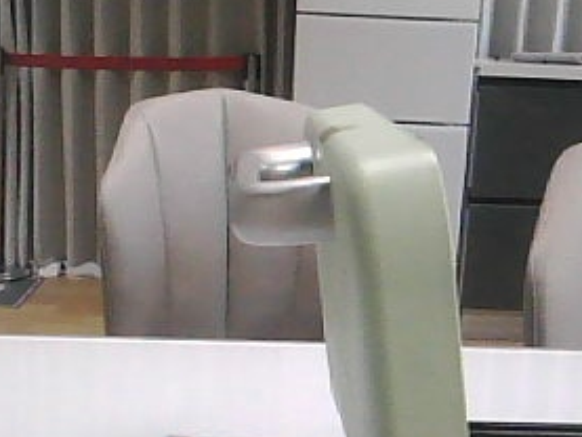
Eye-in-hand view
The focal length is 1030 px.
Tell me: pixel (379, 410) or pixel (173, 114), which is nearer the camera? Return JSON. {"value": "pixel (379, 410)"}
Depth to pixel (330, 257), please. Use inches. No need to be exact. Return JSON. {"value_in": 15}
In three-dimensional space, how far apart are pixel (246, 431) and pixel (488, 358) (inches)? No need to be exact. Return JSON. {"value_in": 11}
Measure how much further back pixel (284, 118) is relative to pixel (488, 358). Use inches. No need to be exact. Return JSON. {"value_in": 36}
Find the depth of pixel (204, 412). Use inches. No need to be exact. Return JSON. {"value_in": 29}
Range to pixel (246, 431) (inches)? No need to be exact. Return JSON. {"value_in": 28}
